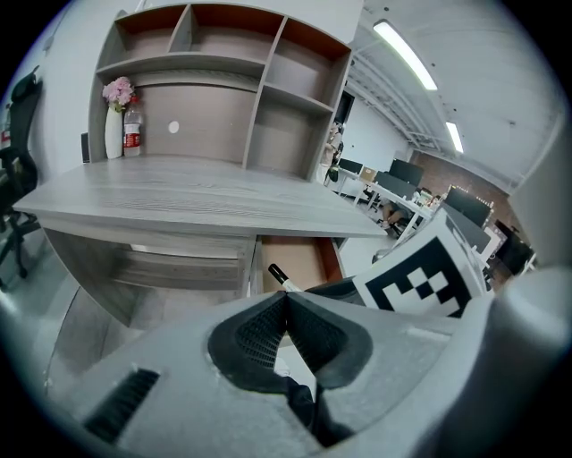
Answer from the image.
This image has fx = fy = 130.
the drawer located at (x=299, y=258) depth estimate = 12.7 in
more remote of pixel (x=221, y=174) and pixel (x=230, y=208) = pixel (x=221, y=174)
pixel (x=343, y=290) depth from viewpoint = 6.4 in
